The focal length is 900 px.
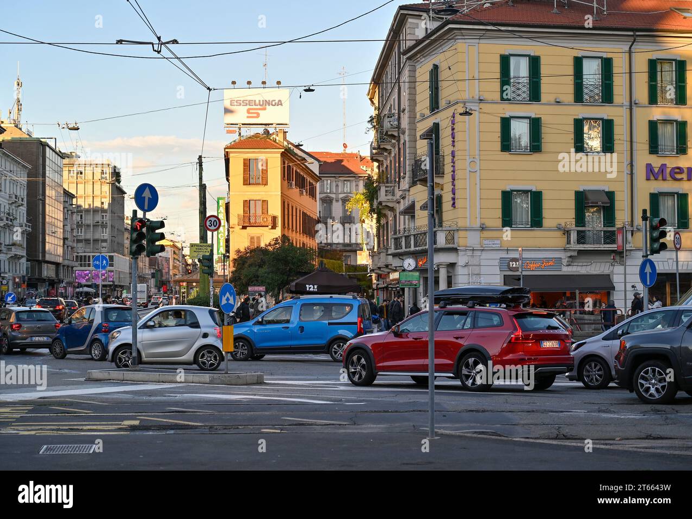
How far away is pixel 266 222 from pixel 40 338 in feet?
156

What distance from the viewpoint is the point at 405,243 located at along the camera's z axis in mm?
46162

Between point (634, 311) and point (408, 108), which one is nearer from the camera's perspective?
point (634, 311)

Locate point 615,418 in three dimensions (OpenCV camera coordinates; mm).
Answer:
(3923, 2321, 13085)

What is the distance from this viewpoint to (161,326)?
2262 cm

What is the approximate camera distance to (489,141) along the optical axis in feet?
134

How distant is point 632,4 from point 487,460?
42.2 meters

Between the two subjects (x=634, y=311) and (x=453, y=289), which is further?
(x=634, y=311)

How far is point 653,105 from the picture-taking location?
41901 mm

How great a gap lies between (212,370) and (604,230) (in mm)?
24631

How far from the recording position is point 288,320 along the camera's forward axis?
88.0ft

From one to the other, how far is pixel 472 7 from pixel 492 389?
3133 centimetres

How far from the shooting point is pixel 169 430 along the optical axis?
465 inches

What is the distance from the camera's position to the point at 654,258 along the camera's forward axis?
41995mm

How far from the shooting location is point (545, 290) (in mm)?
40860

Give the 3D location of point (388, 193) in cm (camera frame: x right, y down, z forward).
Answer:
(268, -416, 5694)

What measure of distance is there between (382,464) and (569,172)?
34527mm

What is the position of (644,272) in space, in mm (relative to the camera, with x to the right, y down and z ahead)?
(7918, 354, 23811)

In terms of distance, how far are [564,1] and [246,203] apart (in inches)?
1595

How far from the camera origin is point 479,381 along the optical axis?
1713 centimetres
